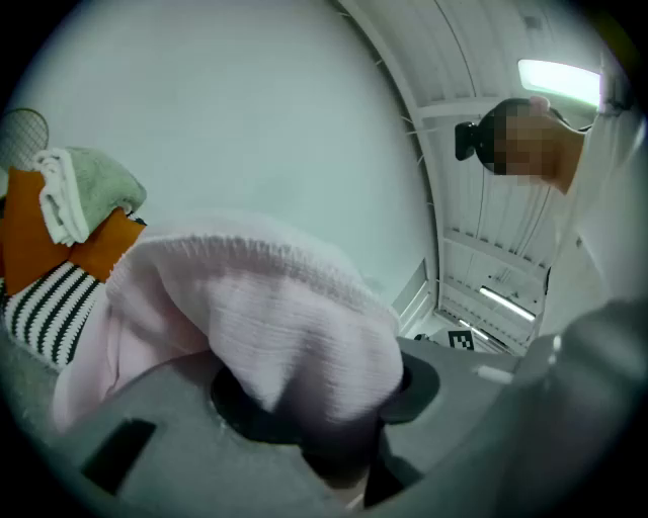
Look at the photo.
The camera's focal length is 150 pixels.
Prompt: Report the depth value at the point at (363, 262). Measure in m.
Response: 1.535 m

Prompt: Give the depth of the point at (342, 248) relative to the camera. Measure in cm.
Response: 131.5 cm

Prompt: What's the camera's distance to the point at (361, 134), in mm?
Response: 998 mm

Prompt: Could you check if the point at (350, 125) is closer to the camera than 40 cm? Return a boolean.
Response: False

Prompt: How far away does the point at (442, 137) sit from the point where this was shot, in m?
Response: 1.058 m

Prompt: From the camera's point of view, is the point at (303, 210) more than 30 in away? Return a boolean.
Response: True

